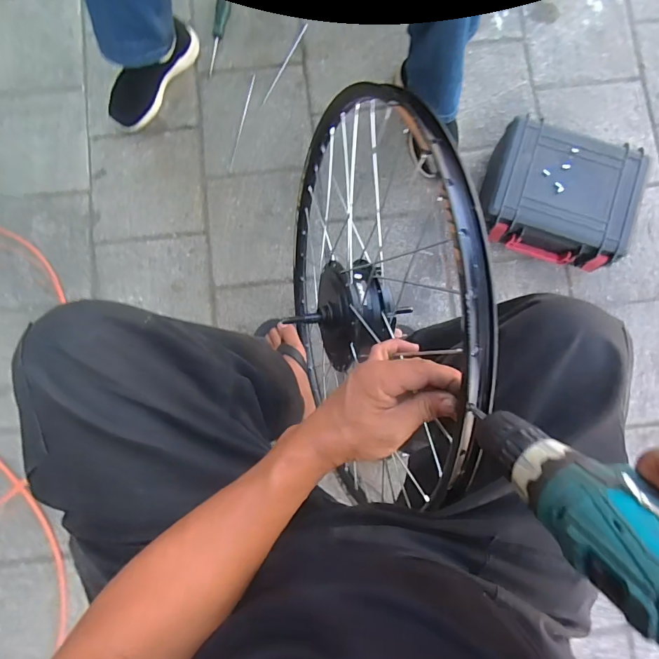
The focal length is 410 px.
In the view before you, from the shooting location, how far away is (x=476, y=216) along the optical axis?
12.80 inches

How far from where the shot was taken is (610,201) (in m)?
0.751

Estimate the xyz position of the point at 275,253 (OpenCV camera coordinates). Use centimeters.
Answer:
(-11.4, -15.9, 86.2)

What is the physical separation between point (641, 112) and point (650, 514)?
1087 mm

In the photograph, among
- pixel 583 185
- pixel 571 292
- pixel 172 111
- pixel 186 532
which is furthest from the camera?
pixel 172 111

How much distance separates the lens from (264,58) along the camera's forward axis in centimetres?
96.6

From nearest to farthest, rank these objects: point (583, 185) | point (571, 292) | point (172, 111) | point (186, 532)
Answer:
1. point (186, 532)
2. point (583, 185)
3. point (571, 292)
4. point (172, 111)

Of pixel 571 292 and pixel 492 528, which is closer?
pixel 492 528

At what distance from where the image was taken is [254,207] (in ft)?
2.888

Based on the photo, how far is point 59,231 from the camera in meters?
0.868

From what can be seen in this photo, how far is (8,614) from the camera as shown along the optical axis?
745mm

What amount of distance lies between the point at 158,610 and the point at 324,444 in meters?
0.163

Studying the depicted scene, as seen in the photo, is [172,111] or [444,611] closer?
[444,611]

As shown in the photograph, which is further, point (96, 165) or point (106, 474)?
point (96, 165)

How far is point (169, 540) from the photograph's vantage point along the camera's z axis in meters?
0.324

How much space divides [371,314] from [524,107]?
75.4 cm

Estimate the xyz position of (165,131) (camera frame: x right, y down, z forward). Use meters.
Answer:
(-0.367, -0.443, 0.922)

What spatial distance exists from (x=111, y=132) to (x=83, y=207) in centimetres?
18.4

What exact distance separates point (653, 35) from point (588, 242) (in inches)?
26.62

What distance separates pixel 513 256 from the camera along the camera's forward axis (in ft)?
2.779

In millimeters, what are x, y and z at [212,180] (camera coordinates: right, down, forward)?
(-255, -323, 894)

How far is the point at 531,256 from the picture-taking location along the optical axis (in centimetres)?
83.1

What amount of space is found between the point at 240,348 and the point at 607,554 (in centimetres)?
51.0
